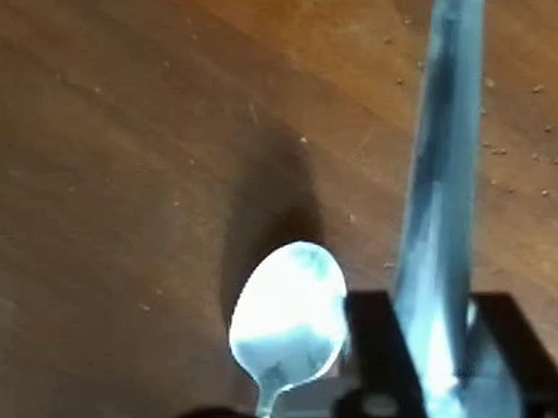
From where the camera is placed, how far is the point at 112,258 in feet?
1.032

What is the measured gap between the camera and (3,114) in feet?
0.980

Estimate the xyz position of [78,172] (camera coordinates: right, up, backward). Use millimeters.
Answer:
(-60, 11, -305)

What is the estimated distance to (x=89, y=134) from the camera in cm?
30.1

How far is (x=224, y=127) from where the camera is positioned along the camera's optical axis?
0.301m

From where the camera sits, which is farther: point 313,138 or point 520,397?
point 313,138

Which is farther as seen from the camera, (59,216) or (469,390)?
(59,216)

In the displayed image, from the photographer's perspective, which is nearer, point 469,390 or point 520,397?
point 520,397

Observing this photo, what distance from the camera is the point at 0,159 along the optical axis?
0.996 feet

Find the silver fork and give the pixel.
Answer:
(455,30)

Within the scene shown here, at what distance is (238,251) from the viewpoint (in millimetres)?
315

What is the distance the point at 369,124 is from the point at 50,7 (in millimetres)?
96

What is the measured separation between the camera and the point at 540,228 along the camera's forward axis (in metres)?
0.315

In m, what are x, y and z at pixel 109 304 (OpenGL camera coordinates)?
(-0.053, -0.030, -0.320)

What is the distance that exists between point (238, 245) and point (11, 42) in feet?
0.291

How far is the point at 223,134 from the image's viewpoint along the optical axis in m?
0.302

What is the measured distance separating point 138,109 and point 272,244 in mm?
58

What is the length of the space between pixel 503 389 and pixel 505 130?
16.9 centimetres
